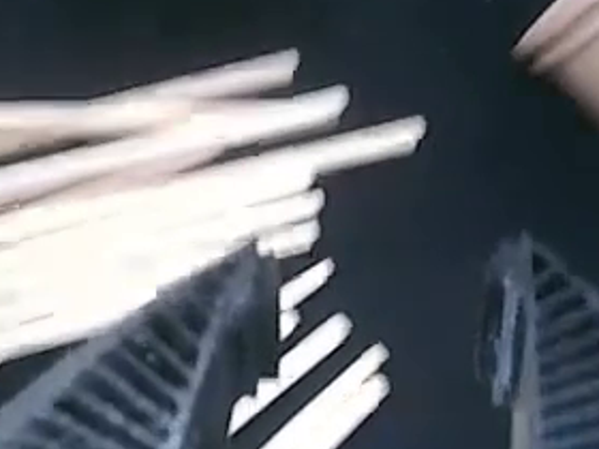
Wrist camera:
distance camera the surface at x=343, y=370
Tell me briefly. The distance between the lens and the surface at x=343, y=370 is 8.8 in.
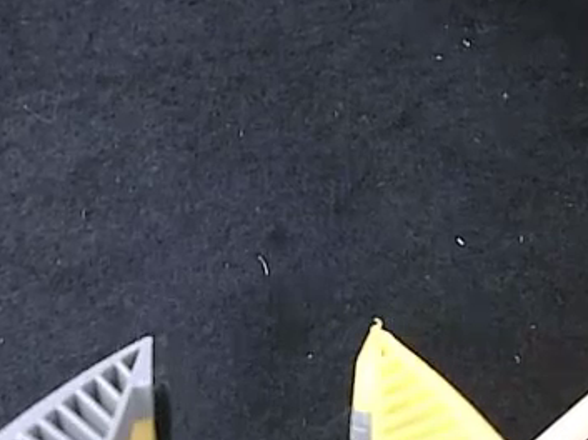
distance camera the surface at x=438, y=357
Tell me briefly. The distance between the lens and the surface at x=438, y=357 is 6.4 in.
